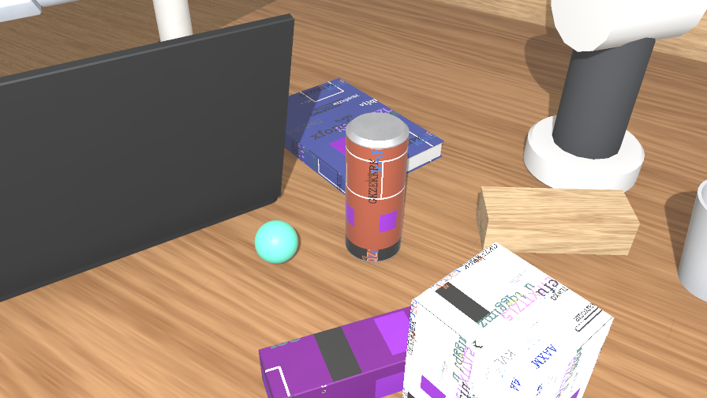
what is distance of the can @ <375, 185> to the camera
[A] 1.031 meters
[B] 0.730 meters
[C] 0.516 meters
C

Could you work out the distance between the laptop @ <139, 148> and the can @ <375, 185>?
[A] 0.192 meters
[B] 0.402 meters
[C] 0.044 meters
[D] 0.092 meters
A

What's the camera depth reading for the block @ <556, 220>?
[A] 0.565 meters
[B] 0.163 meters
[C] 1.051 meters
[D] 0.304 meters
A

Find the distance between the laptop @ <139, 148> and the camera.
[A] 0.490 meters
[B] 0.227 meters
A

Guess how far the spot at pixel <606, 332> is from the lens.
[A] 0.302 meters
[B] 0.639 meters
A

